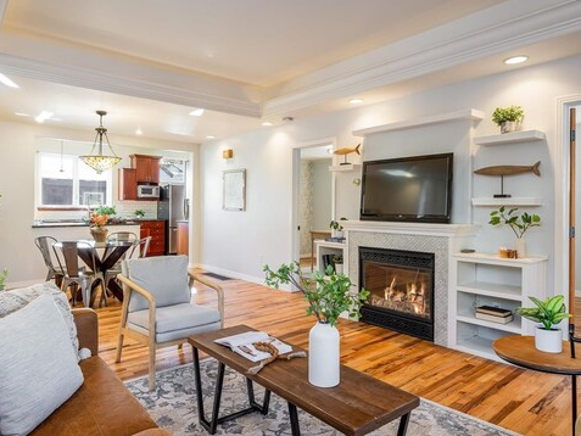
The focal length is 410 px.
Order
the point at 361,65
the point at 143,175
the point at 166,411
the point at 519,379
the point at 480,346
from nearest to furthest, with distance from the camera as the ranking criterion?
the point at 166,411 → the point at 519,379 → the point at 480,346 → the point at 361,65 → the point at 143,175

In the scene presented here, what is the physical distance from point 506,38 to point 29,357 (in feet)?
12.2

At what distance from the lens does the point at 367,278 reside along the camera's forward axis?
4502 millimetres

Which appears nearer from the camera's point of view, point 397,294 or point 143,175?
point 397,294

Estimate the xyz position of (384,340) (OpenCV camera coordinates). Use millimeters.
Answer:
(899, 1175, 3877)

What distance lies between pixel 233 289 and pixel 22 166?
12.0ft

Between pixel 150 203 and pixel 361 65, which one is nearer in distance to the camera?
pixel 361 65

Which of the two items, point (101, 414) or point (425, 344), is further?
point (425, 344)

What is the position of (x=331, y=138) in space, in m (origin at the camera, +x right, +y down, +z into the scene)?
(0.54, -1.04, 5.37)

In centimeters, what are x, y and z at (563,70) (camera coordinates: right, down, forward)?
(226, -122, 342)

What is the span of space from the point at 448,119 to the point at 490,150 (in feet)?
1.57

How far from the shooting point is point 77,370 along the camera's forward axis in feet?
5.62

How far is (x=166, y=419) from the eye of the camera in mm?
2343

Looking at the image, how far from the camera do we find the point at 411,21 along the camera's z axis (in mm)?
3611

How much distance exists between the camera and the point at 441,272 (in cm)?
380

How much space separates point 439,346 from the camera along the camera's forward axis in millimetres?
3733

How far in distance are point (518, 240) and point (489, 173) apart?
0.65 m

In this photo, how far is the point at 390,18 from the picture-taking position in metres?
3.56

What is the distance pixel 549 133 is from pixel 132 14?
144 inches

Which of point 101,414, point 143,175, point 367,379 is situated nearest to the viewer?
point 101,414

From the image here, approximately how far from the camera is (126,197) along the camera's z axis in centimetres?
900

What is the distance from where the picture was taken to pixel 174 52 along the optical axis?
14.3 feet

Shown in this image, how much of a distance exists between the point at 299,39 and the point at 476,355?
3332 millimetres
